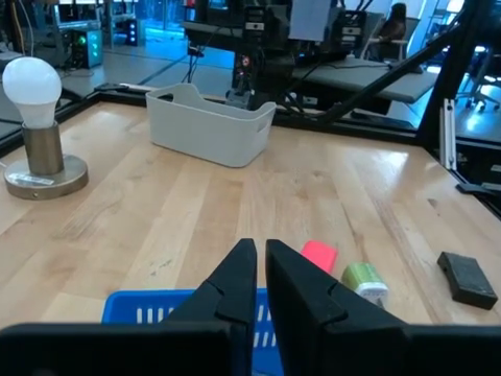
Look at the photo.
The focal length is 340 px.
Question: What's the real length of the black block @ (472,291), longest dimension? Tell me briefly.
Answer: Tip to tip, the black block @ (472,291) measures about 2.4 in.

